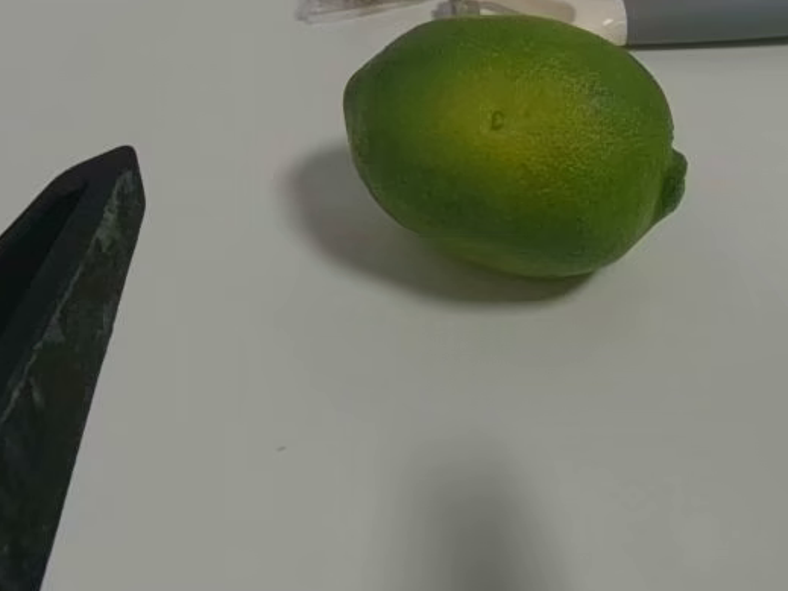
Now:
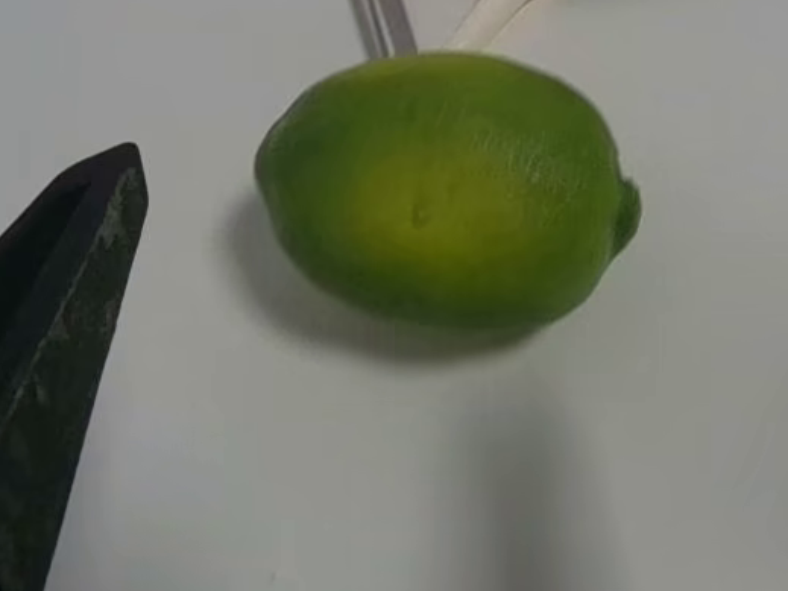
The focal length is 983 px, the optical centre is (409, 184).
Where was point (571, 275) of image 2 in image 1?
[619, 212]
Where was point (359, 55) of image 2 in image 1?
hidden
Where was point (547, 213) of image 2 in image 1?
[609, 144]
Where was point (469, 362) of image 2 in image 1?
[501, 311]
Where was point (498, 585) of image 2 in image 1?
[500, 492]
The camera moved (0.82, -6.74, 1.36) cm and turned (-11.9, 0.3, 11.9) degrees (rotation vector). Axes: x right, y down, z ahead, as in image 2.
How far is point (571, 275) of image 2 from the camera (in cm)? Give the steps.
In image 1: (619, 212)
Lens distortion: small
With the camera's turn undone = (619, 212) rotated by (11.9, -0.3, -11.9) degrees = (598, -37)
Shift in y = -37 - 275 = -312 px
Pixels from centre = -37 - 184 = -221 px
Depth = (focal length * move down - pixels from centre * move ahead) / shift = (983 * (-6.74) - (-221) * 1.36) / (-312) = (-6625.42 - (-300.56)) / (-312) = -6324.86 / (-312) = 20.3 cm
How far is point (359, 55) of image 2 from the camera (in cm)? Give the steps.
In image 1: hidden, so can't triangulate
Depth by eye ≈ 30.7 cm
